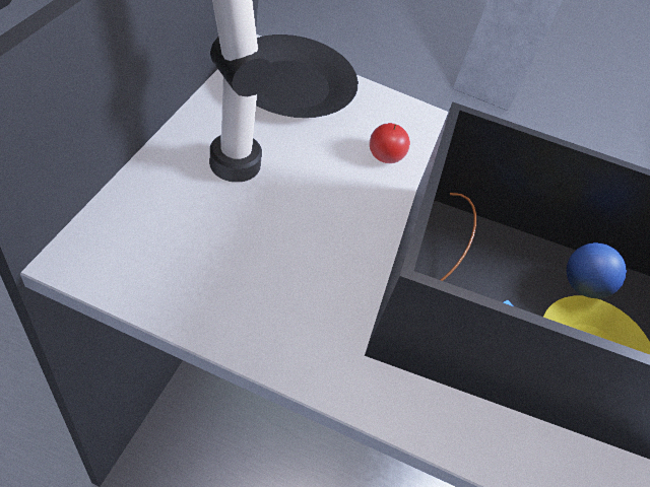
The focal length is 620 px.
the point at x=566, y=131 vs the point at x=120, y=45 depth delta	1669 millimeters
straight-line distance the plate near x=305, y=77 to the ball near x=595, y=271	560 millimeters
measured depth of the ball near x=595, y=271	779 millimeters
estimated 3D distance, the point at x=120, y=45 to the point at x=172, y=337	348 millimeters
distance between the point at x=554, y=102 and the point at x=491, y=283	1927 millimeters
